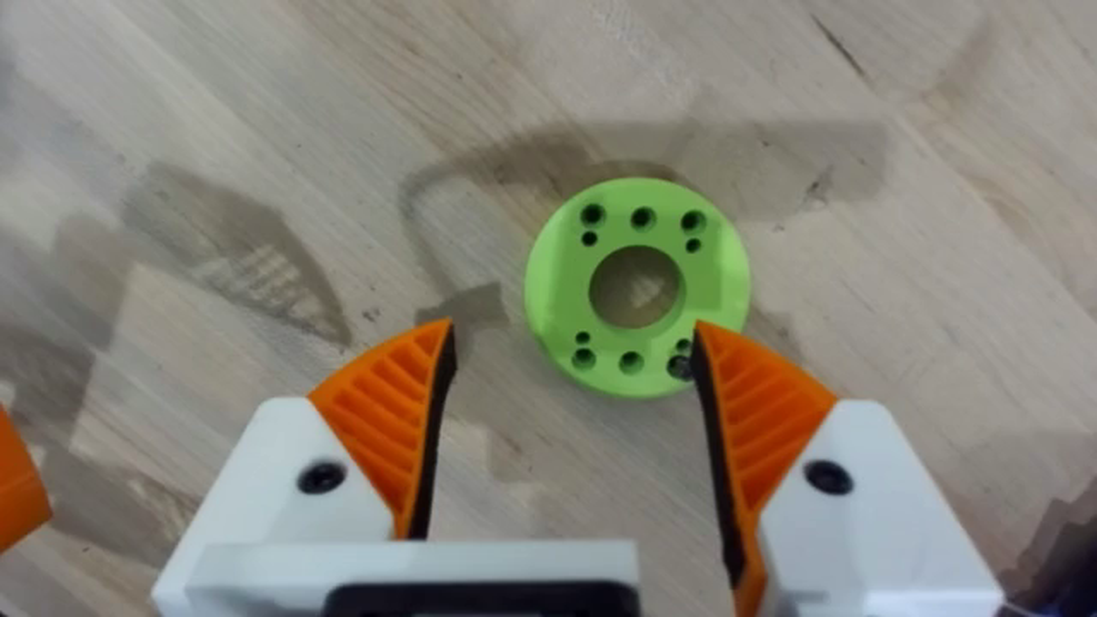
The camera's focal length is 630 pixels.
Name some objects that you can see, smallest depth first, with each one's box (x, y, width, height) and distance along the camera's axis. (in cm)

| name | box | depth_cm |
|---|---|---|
| orange plastic object | [691, 322, 145, 295] | 11.5 |
| orange plastic object | [309, 319, 147, 221] | 11.5 |
| orange plastic object | [0, 408, 51, 144] | 12.2 |
| green round plastic disc | [525, 178, 226, 220] | 24.2 |

